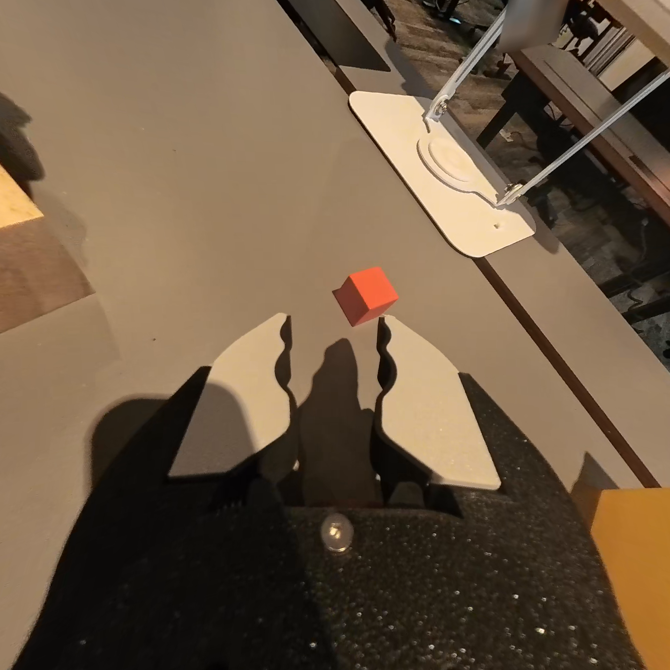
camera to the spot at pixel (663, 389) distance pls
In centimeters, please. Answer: approx. 30.1 cm
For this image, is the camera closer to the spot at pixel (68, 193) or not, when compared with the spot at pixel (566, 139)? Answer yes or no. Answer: yes
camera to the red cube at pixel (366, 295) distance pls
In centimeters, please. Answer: approx. 17.0 cm
